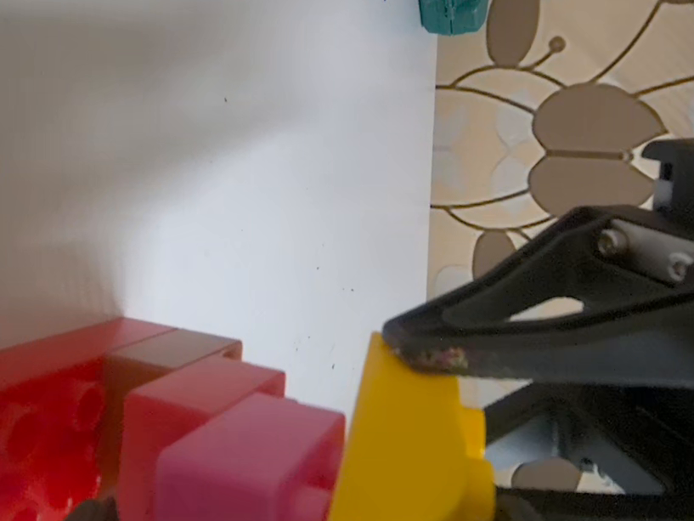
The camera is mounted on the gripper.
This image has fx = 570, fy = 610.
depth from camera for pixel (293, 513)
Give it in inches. 3.4
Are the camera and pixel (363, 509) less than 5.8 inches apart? yes
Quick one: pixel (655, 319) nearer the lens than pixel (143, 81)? yes
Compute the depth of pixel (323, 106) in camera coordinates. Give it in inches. 11.5
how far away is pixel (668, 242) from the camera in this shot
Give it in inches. 5.8
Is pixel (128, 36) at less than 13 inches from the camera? yes
